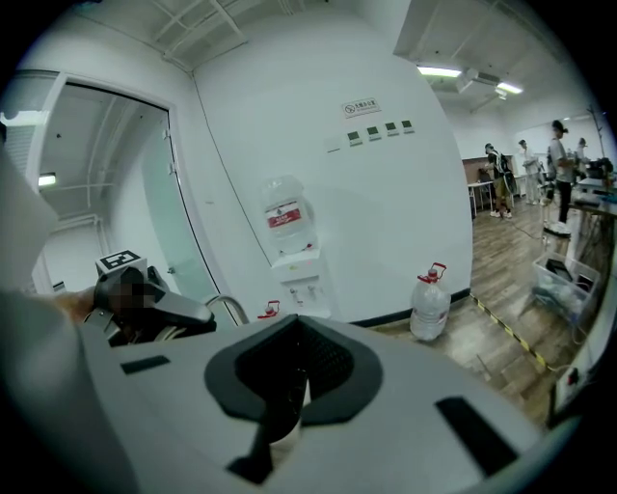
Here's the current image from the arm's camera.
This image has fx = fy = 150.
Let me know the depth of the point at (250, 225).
Somewhere near 101.7 cm.

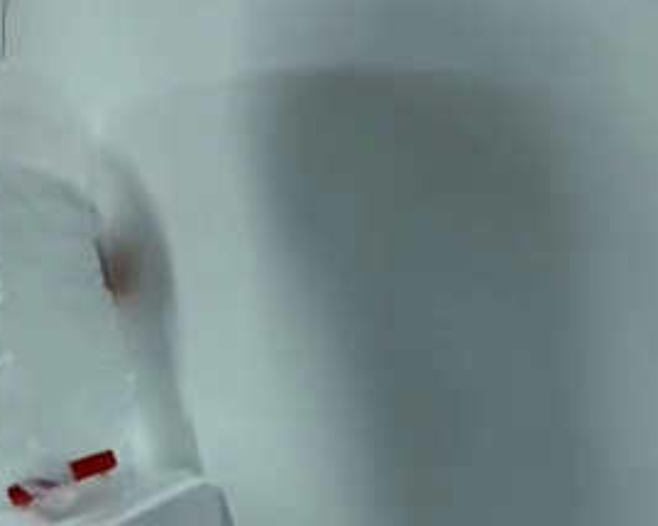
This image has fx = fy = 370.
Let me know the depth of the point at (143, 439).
Somewhere near 40.9 cm.

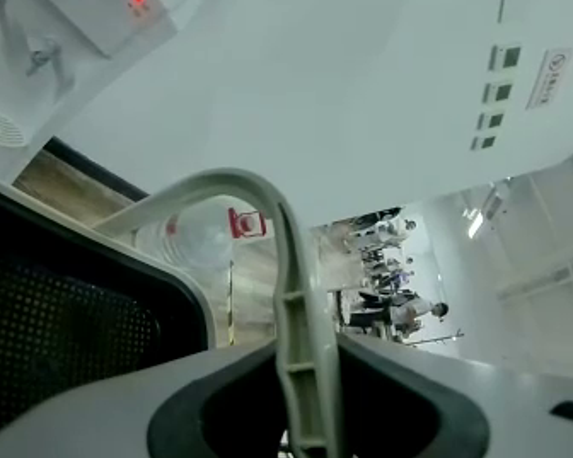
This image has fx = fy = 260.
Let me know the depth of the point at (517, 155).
Somewhere near 80.8 cm.

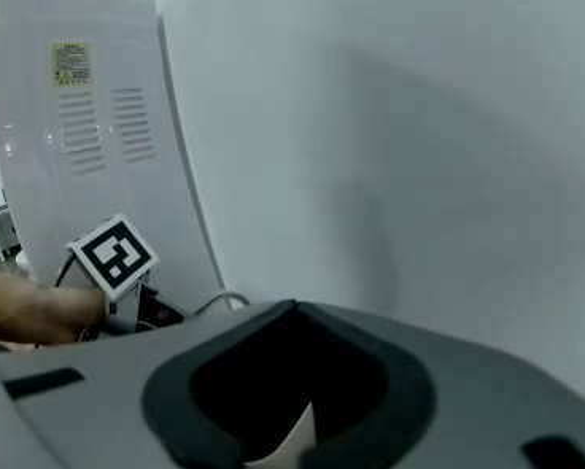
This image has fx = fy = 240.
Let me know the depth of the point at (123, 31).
Somewhere near 24.9 cm.

